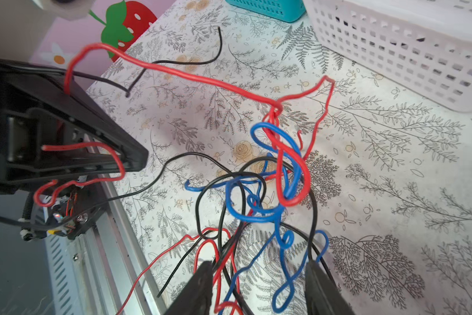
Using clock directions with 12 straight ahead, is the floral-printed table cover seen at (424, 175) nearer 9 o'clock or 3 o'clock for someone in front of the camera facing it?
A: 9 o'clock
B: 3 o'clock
A
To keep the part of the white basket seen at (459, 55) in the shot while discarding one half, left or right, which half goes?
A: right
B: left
B
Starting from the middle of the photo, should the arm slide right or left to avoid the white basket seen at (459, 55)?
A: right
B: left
B
